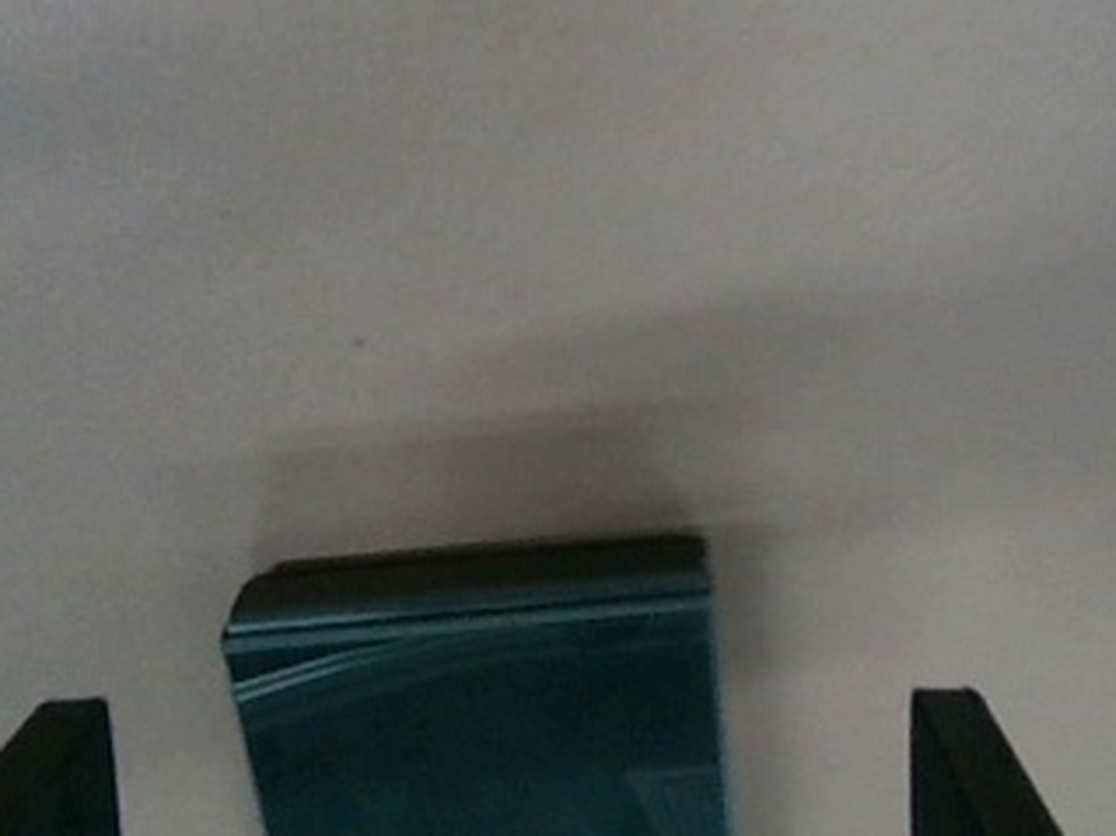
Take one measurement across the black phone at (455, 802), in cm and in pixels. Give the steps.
Physical size ≈ 6.9 cm
Opposite edges: (263, 819), (727, 780)
Size in pixels = sqrt((727 - 263)^2 + (819 - 780)^2) = 466 px
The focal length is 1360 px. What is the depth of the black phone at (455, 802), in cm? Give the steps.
Depth = focal length * physical size / size in pixels = 1360 * 6.9 / 466 = 20.1 cm
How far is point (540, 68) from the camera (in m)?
0.186
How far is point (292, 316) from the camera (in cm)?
19.7
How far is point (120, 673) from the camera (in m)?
0.214
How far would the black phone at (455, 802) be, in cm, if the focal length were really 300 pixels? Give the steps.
Depth = focal length * physical size / size in pixels = 300 * 6.9 / 466 = 4.4 cm
